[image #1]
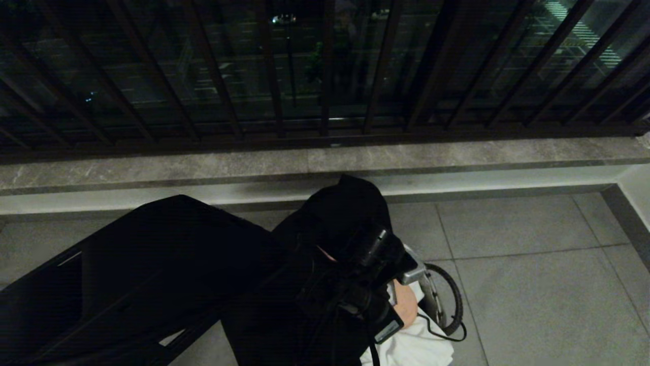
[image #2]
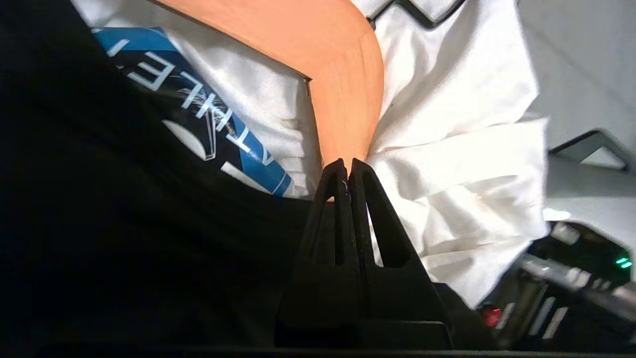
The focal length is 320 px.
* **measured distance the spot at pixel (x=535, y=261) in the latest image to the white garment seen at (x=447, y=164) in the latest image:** 45 centimeters
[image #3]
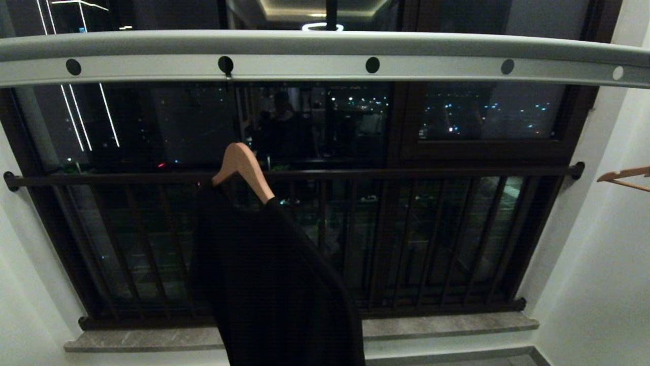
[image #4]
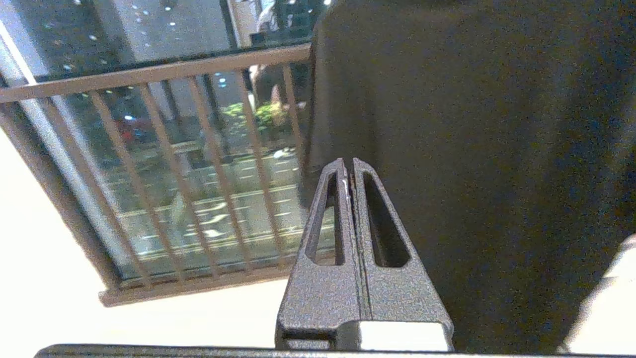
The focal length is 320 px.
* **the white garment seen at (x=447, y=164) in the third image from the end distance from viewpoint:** 20 centimeters
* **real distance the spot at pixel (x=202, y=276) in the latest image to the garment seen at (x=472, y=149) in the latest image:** 109 centimeters
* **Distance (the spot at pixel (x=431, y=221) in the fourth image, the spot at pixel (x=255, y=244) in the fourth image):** 82 centimeters
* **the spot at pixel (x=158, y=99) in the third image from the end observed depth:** 17 centimeters
